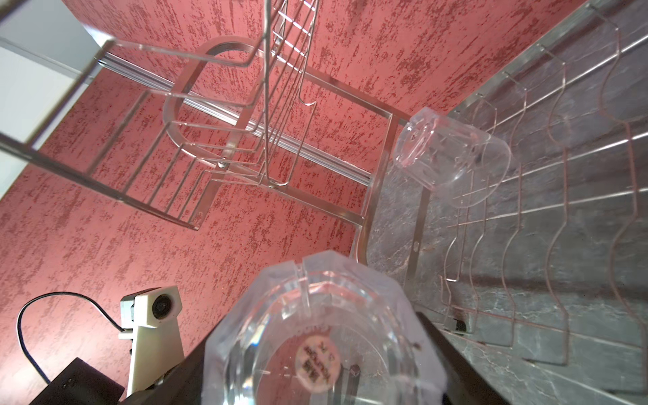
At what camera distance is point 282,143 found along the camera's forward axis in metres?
0.80

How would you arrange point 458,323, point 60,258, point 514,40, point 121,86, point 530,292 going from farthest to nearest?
point 121,86 > point 60,258 > point 514,40 > point 458,323 > point 530,292

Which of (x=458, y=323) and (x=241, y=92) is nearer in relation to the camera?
(x=458, y=323)

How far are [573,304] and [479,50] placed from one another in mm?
351

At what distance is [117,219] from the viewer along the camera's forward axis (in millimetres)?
647

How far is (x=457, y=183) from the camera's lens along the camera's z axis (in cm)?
24.6

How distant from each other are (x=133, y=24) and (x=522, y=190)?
2.765 ft

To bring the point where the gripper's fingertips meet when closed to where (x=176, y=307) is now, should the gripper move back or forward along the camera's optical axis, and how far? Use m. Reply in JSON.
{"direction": "forward", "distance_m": 0.150}

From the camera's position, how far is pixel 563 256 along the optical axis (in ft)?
0.67

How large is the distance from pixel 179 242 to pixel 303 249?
1.223 ft

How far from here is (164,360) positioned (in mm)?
234

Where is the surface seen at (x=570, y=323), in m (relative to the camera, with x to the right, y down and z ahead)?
(0.204, 0.096, 0.185)

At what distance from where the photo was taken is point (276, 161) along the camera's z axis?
803mm

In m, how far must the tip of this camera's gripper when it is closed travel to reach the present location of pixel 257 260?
0.66

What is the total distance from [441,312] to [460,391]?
295 mm

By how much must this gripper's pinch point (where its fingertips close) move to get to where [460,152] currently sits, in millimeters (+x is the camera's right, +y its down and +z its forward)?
(146, -94, 140)

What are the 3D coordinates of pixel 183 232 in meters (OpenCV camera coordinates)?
(-0.409, 0.098, 0.680)

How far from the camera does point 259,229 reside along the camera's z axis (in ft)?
2.42

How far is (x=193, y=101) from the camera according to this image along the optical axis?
748mm

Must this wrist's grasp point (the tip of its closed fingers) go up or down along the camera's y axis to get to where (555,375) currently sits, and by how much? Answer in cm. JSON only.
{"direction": "down", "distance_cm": 8.4}

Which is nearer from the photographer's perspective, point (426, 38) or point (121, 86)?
point (426, 38)

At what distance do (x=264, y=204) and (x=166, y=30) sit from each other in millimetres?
483

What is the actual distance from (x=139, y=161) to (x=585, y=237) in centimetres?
93.2

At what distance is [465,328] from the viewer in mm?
269

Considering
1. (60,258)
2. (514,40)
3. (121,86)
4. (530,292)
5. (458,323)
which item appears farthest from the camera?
(121,86)

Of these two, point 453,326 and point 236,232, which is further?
point 236,232

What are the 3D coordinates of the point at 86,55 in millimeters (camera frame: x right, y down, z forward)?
(-714, -405, 696)
